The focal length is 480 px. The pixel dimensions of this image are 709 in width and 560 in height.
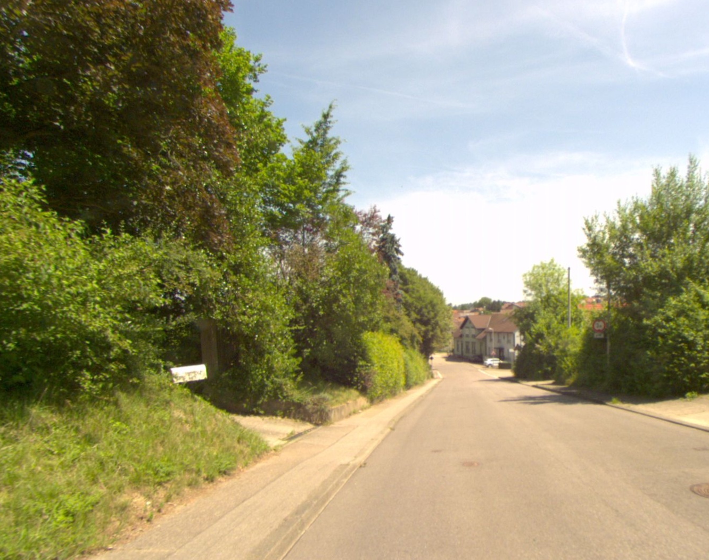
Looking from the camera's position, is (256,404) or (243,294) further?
(256,404)

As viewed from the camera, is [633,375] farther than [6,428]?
Yes

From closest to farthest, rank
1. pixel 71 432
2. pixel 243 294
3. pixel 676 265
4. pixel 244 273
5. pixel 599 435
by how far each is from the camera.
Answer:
pixel 71 432
pixel 599 435
pixel 243 294
pixel 244 273
pixel 676 265

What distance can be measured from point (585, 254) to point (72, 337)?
56.7ft

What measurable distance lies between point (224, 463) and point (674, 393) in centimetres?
1311

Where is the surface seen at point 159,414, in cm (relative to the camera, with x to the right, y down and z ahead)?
(-265, 192, 713)

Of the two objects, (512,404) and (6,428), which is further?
(512,404)

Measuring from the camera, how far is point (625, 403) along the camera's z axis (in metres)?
13.7

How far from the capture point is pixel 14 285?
17.2 ft

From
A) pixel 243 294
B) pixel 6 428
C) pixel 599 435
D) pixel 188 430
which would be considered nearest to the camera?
pixel 6 428

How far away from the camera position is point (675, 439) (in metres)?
7.94

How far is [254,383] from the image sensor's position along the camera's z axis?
11710 millimetres

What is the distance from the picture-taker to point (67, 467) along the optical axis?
192 inches

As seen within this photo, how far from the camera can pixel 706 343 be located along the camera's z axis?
12524 millimetres

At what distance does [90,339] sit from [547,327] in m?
36.2

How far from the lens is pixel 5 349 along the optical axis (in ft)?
16.7

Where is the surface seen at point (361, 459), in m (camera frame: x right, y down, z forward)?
(0.15, 3.19, 8.38)

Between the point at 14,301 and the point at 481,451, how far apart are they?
22.8ft

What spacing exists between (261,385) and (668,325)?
39.2 feet

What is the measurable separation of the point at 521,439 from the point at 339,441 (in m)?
3.89

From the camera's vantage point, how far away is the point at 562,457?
7228mm

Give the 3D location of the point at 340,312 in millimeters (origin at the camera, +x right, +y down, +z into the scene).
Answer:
(-270, 843, 12556)

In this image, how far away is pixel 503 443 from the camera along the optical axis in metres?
8.97
